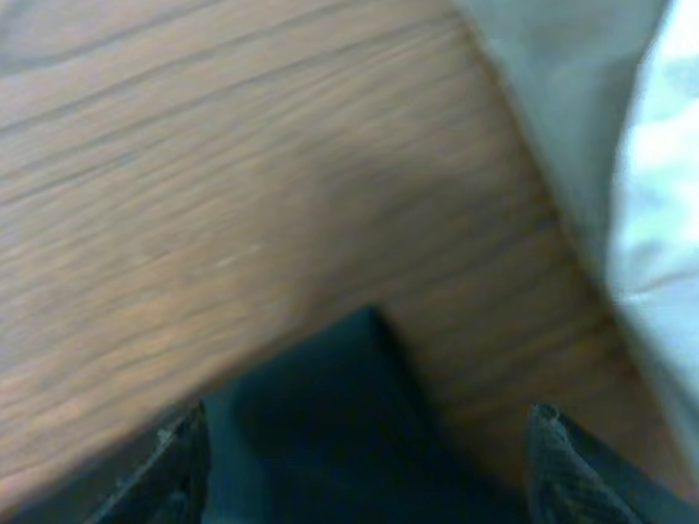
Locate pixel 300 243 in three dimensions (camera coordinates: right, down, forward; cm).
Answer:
(-1.3, -0.5, 13.7)

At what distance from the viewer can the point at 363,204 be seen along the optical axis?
0.134m

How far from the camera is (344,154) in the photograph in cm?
13.9

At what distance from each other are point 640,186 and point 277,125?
0.100 meters

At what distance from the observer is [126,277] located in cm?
15.1

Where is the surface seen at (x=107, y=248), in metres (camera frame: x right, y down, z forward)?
(-0.075, -0.004, 0.156)

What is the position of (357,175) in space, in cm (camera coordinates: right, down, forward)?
(0.2, -2.4, 13.7)

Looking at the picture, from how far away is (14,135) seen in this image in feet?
0.586

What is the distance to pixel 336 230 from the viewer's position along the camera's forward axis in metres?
0.135

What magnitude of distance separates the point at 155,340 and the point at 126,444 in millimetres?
29

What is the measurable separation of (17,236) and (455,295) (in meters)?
0.146

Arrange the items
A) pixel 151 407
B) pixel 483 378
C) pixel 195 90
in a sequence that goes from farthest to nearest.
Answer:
pixel 195 90 → pixel 151 407 → pixel 483 378

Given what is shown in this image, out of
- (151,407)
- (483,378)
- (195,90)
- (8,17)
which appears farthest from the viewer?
(8,17)

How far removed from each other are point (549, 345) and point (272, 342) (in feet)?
0.229

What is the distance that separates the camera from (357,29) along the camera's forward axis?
0.147m

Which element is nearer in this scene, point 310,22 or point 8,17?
point 310,22

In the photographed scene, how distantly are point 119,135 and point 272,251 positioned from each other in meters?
0.071

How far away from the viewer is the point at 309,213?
0.454 feet

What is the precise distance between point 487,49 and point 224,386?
0.381ft

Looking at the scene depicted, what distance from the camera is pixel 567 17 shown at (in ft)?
0.375

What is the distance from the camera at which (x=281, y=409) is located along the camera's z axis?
12.8cm

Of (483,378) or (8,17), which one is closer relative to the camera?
(483,378)
